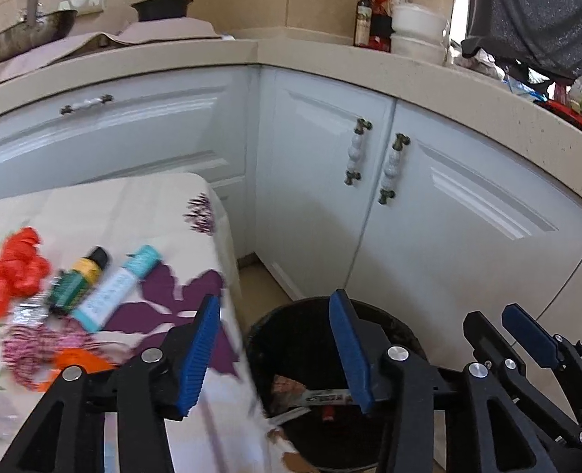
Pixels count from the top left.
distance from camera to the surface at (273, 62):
0.538 m.
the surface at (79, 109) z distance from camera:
0.404 m.
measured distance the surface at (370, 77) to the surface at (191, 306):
0.382 m.
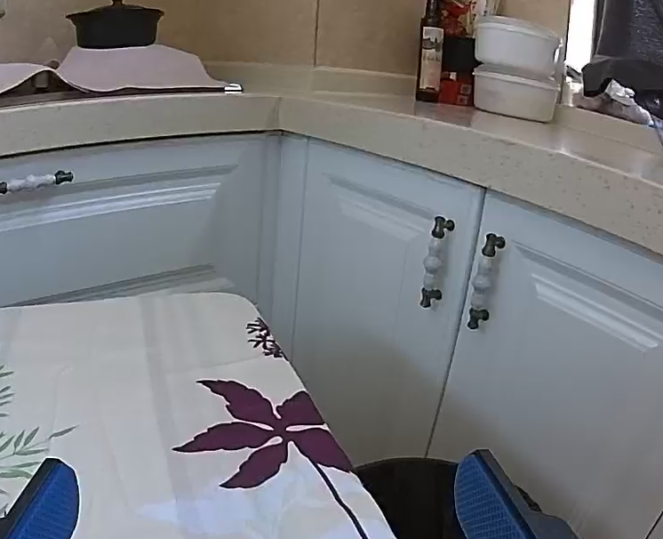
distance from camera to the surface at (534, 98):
0.966 m.
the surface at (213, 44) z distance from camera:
1.219 m.
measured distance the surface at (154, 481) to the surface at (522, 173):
0.456 m.
